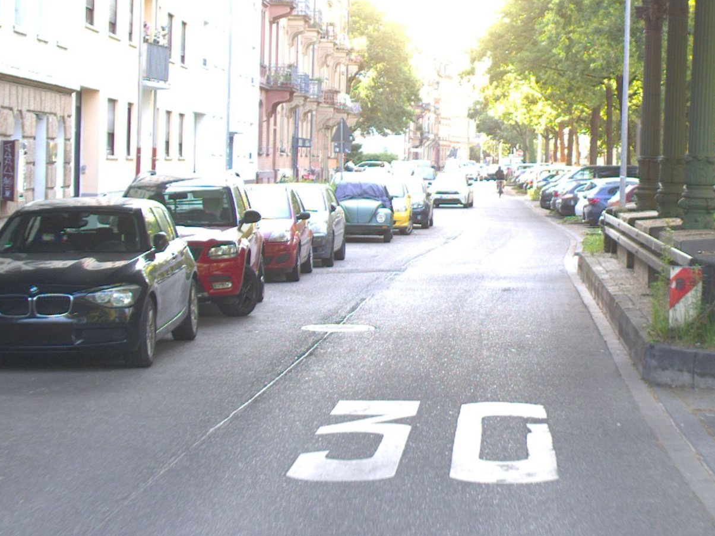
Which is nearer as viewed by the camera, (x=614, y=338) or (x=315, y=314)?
(x=614, y=338)

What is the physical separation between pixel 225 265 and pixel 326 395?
7.35 meters

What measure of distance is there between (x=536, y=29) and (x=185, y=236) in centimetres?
5973

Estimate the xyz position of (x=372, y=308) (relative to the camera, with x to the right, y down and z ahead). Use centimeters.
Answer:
(18, 50, 2481)

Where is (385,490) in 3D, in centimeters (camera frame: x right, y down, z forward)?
(15, 118, 1091)

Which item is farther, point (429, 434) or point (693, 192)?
point (693, 192)

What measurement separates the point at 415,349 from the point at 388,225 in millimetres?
27444

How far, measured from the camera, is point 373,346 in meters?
19.9

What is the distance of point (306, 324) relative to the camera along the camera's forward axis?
22439 millimetres

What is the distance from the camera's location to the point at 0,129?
32.7 m

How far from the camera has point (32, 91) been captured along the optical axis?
116 ft

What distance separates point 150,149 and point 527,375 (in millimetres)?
34450

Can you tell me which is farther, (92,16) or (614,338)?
(92,16)

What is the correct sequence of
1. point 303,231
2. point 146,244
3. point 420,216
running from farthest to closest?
point 420,216, point 303,231, point 146,244

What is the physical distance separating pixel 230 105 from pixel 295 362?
49.5 m

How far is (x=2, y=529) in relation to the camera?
31.7ft

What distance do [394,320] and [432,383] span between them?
631 centimetres

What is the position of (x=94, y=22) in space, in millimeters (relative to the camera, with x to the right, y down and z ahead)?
(-5367, -4965, 41497)

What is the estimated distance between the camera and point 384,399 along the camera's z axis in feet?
50.6

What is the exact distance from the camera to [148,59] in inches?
1957

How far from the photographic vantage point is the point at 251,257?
75.5ft

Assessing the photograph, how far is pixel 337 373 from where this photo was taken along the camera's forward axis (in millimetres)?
17401

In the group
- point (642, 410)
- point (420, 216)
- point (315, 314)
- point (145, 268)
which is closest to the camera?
point (642, 410)
